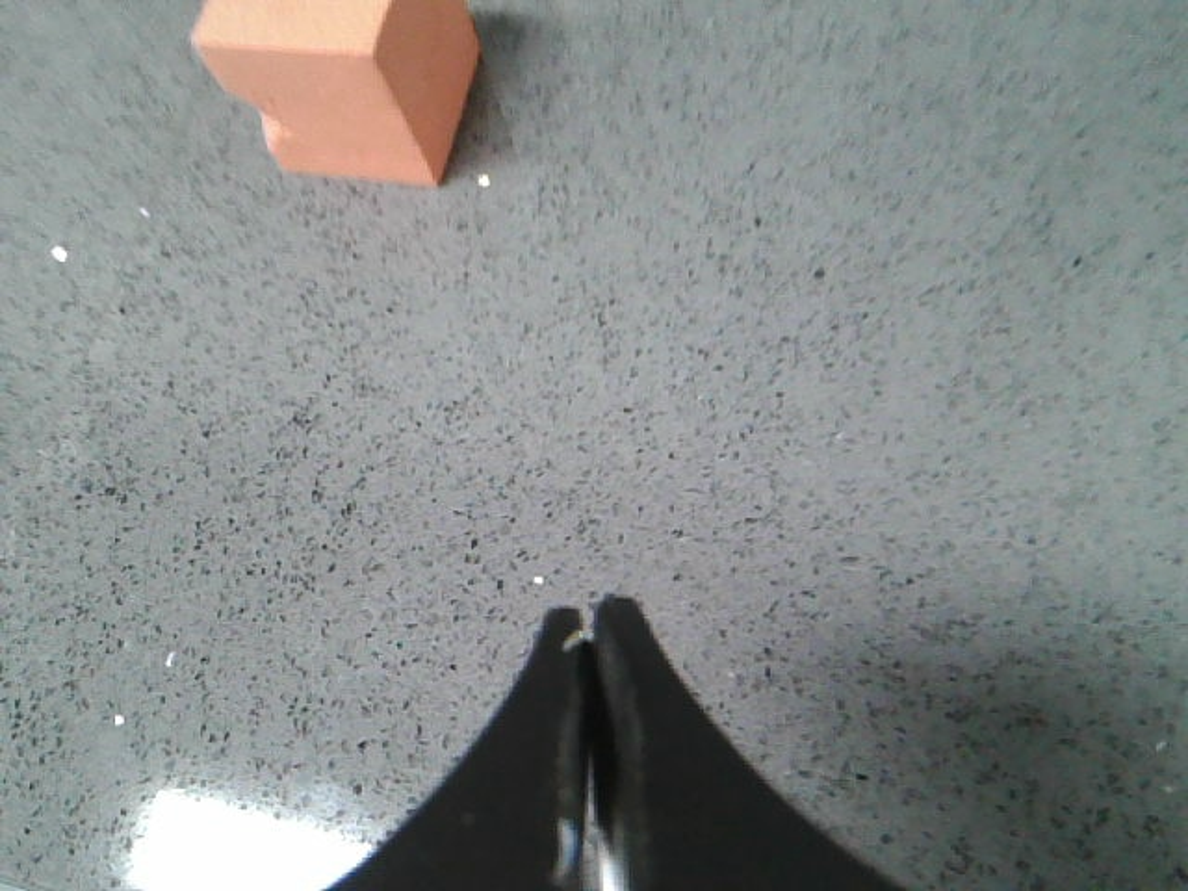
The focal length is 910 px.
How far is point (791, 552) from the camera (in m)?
0.253
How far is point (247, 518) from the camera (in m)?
0.281
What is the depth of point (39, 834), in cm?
25.3
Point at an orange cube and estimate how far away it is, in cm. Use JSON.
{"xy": [357, 84], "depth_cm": 27.4}
